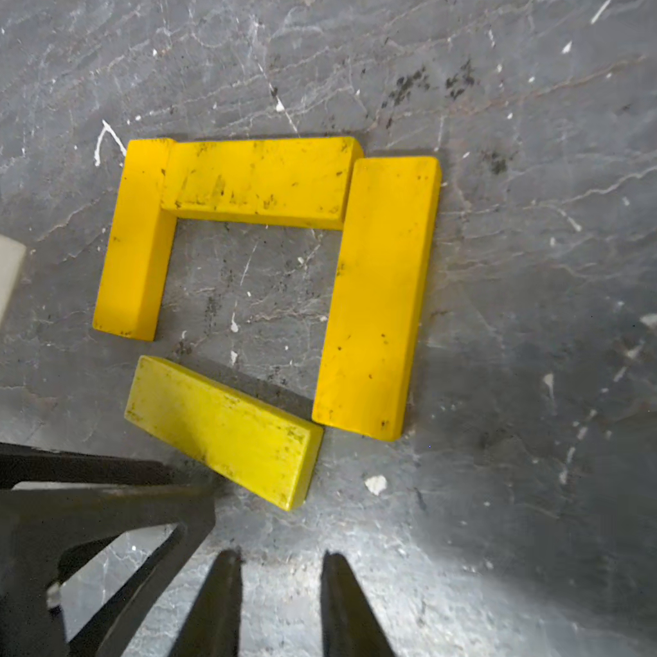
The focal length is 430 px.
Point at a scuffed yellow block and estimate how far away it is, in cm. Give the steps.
Position in the image: (246, 181)
Edge pixels: (259, 223), (265, 140)
Span in pixels = √((265 − 259)² + (223 − 140)²) = 83 px
True span ≈ 3.2 cm
Depth = focal length × true span ÷ span in pixels = 430 × 3.2 ÷ 83 = 16.6 cm
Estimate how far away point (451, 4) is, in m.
0.161
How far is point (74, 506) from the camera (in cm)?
12.4
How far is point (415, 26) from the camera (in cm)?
16.7
